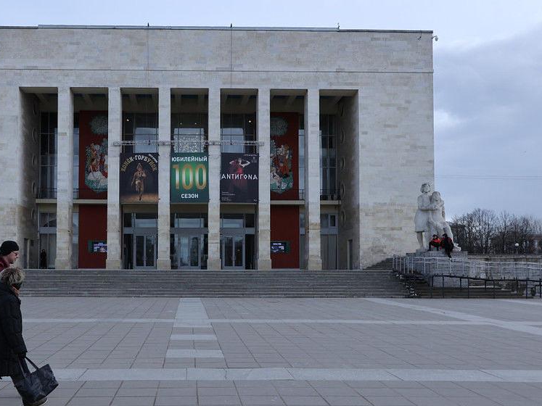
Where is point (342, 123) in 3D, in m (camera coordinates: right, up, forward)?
(5.10, 5.77, 42.81)

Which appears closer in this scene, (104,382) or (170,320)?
(104,382)

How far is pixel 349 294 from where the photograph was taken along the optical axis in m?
24.5

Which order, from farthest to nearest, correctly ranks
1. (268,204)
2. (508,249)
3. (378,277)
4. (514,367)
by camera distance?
(508,249) > (268,204) > (378,277) > (514,367)

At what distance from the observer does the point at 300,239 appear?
4046 centimetres

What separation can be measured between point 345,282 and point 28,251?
73.5ft

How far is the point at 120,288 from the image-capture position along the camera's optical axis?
23.8 m

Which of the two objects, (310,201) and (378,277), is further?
(310,201)

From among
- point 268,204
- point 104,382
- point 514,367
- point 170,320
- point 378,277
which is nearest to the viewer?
point 104,382

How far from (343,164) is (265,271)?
16.1 metres

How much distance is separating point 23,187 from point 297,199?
738 inches

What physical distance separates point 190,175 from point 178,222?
4.99 meters

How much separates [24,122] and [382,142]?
23696mm

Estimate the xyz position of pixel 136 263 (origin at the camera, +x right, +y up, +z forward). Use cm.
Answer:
(-958, -428, 3896)

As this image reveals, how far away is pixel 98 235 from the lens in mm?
38231

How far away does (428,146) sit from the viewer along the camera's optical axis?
127 feet

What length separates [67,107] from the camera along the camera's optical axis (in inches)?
1412

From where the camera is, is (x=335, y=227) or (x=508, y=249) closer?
(x=335, y=227)

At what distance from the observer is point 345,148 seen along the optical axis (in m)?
41.7

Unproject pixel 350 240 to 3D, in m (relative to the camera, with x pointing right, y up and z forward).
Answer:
(5.36, -2.59, 39.20)

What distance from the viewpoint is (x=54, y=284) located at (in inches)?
942

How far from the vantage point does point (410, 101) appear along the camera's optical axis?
39172mm

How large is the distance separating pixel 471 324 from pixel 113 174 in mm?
27069
